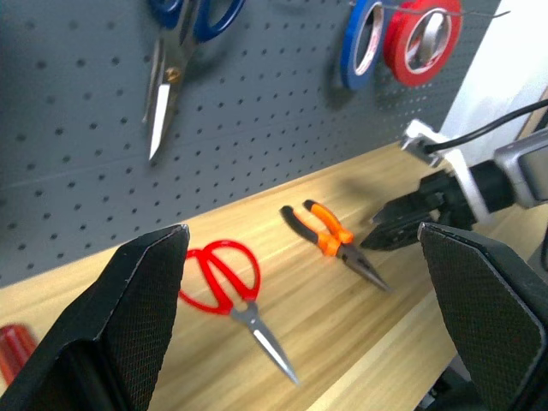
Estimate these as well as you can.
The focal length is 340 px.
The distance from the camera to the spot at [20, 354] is 25.0 centimetres.
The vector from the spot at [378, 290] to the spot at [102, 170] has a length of 30.5 centimetres.
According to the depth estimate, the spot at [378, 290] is 37.2 centimetres from the camera.
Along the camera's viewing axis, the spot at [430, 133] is 32.1 centimetres out.
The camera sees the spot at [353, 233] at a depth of 43.7 centimetres.
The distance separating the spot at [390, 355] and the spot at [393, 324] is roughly 3.6 centimetres.
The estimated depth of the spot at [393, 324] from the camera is 34.2 centimetres.
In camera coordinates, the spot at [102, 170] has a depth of 29.5 centimetres.
